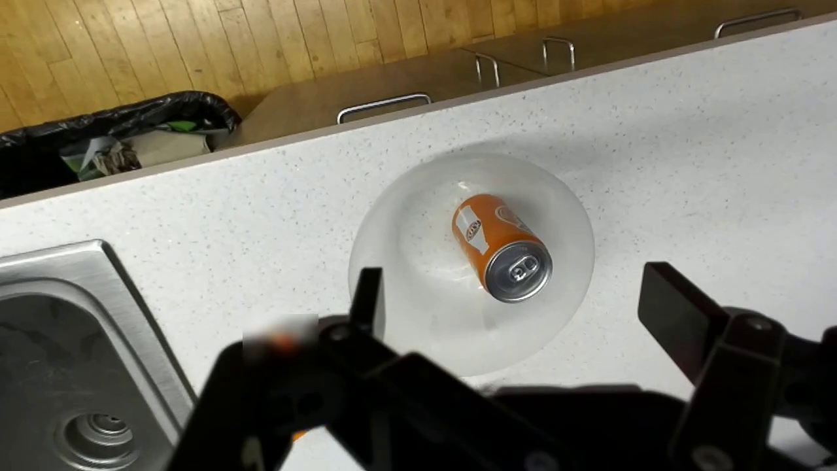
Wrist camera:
To grasp the can @ 507,252, the gripper must open about 5.2cm.
